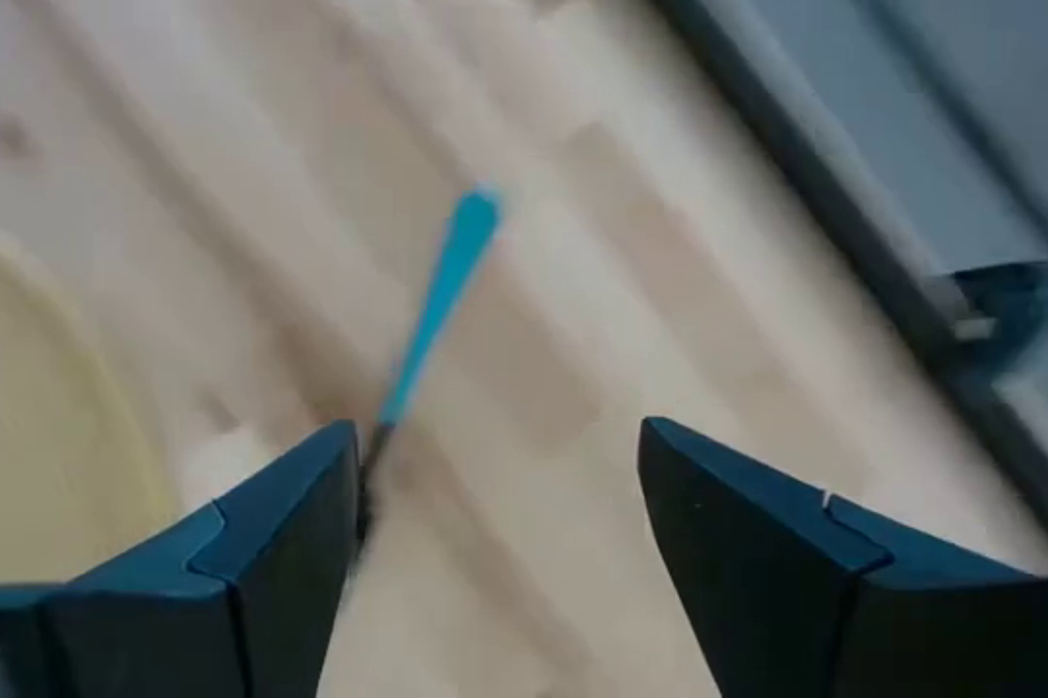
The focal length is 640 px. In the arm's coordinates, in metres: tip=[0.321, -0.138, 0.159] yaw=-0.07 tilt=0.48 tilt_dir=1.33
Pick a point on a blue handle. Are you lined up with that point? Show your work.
Blue handle: at (435, 330)
Where the gripper would land: (445, 432)
Gap right in the image ≈ -0.005 m
Gap up in the image ≈ 0.046 m
Image right, in the arm's axes = (cos(yaw), sin(yaw)) = (cos(-0.07), sin(-0.07)) = (0.998, -0.070)
Image up, in the arm's axes = (-sin(yaw), cos(yaw)) = (0.070, 0.998)
Move = gap right × image right + gap up × image up = -0.005 × (0.998, -0.070) + 0.046 × (0.070, 0.998) = (-0.002, 0.046) m
Goal = tip + move = (0.321, -0.138) + (-0.002, 0.046) = (0.319, -0.092) m
Distance to move = √((-0.002)² + 0.046²) = 0.046 m
Lined up (within 0.02 m)? 0.046 ≥ 0.02, so no
